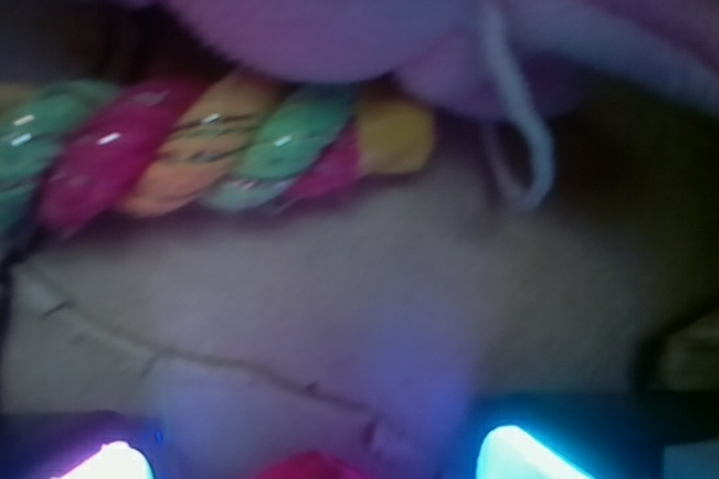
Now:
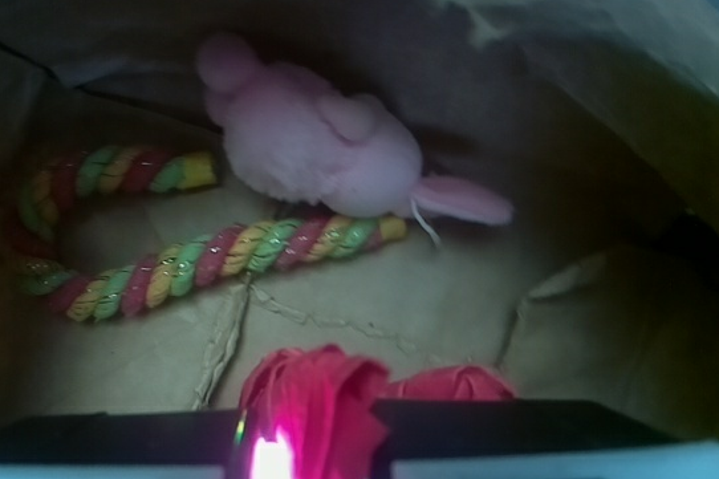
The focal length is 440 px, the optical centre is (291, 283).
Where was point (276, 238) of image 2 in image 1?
[24, 131]
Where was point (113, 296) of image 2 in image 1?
out of view
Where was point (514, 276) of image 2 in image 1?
[664, 300]
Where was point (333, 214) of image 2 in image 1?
[224, 80]
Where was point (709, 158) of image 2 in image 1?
out of view
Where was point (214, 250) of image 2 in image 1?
out of view
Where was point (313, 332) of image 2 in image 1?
[167, 397]
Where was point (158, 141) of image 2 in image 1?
out of view
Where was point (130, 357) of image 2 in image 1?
out of view
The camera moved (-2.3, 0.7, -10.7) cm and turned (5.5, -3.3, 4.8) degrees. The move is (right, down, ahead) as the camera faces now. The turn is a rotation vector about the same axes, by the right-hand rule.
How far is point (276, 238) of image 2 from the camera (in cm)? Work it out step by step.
Match in image 1: (24, 131)
Lens distortion: too large to triangulate
Estimated depth: about 15.6 cm
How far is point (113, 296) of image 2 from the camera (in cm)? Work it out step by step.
Match in image 1: out of view, so can't triangulate
Estimated depth: about 16.1 cm
